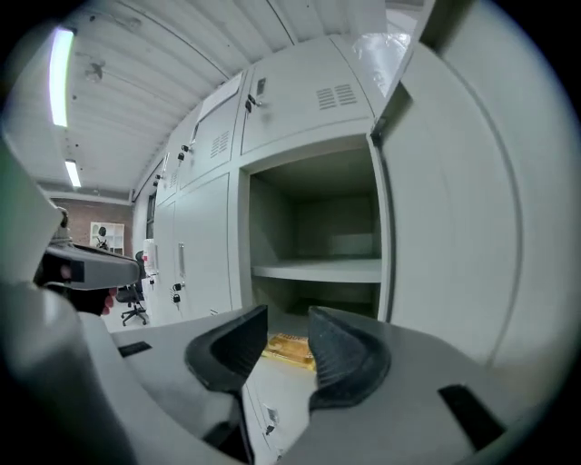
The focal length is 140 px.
[INFO] closest between the surface at <174, 272> and the inner shelf located at <319, 270>: the inner shelf located at <319, 270>
[INFO] distance camera to the surface at <254, 209>: 34 centimetres
[INFO] the surface at <375, 156> distance to camera: 16 centimetres
[INFO] farther object (the surface at <216, 197> | the surface at <360, 187>): the surface at <360, 187>
